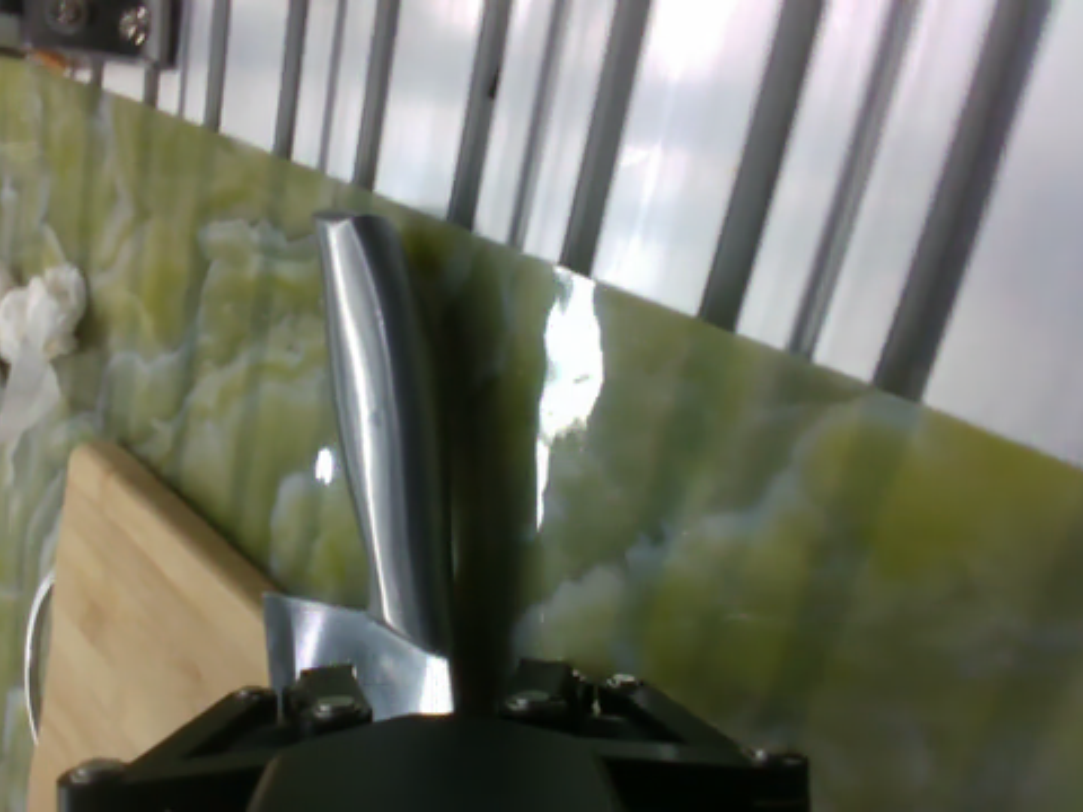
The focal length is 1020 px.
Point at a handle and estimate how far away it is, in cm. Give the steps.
Position in the image: (382, 375)
Edge pixels: (361, 218), (416, 643)
Size in the image = sqrt((416 - 361)^2 + (643 - 218)^2) = 429 px
Physical size: about 11.1 cm
Depth = focal length * physical size / size in the image = 1020 * 11.1 / 429 = 26.4 cm
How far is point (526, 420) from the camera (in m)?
0.260
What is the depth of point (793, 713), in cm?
21.8
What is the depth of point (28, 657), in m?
0.499
